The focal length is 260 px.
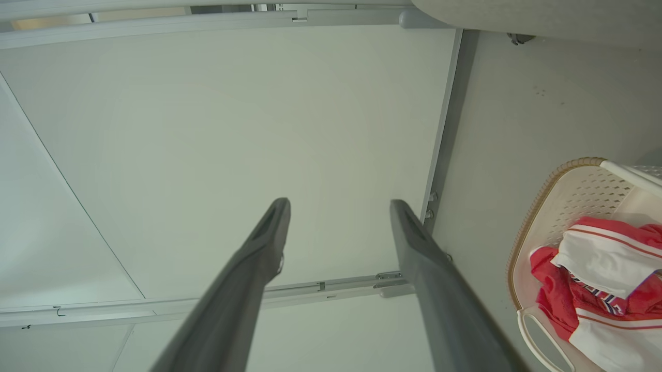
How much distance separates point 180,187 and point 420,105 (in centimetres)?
83.6

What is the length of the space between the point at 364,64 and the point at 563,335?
74.0cm

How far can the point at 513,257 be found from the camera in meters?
0.455

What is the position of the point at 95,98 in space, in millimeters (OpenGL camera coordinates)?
(-665, 298, -677)

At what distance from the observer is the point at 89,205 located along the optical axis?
0.861m

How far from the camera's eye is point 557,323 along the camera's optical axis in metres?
0.398

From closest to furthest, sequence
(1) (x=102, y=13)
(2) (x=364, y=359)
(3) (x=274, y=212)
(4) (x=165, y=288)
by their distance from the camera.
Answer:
(3) (x=274, y=212) → (1) (x=102, y=13) → (2) (x=364, y=359) → (4) (x=165, y=288)

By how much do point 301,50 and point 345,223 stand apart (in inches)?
24.22

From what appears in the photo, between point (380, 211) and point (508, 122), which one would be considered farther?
point (380, 211)

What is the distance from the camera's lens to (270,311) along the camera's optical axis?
104.4 cm

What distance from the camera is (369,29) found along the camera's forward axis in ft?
2.152

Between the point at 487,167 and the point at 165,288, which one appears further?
the point at 165,288

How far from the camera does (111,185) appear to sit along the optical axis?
828 millimetres

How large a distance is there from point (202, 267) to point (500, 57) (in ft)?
4.184

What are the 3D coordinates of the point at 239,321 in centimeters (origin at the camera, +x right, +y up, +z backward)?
(-2.4, -3.1, -6.6)

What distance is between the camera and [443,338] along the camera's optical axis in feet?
0.203

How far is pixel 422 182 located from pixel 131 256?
1203mm

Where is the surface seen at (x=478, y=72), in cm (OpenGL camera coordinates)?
(43.0, 38.7, -72.8)

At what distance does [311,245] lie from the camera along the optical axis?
3.516 feet

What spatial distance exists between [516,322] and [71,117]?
54.87 inches

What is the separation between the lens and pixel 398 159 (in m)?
0.881

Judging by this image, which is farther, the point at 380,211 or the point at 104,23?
the point at 380,211

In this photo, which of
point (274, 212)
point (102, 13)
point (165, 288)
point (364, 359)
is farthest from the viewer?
point (165, 288)
